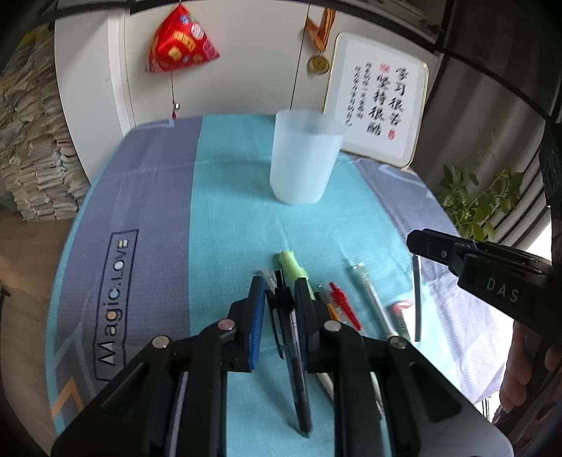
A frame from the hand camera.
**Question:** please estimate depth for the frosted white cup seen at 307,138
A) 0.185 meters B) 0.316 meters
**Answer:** A

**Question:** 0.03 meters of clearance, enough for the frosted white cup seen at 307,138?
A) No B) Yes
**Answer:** A

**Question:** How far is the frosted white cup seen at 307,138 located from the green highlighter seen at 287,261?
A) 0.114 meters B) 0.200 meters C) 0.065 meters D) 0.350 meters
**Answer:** A

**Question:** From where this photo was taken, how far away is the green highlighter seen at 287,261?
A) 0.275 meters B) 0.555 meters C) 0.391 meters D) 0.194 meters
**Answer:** D

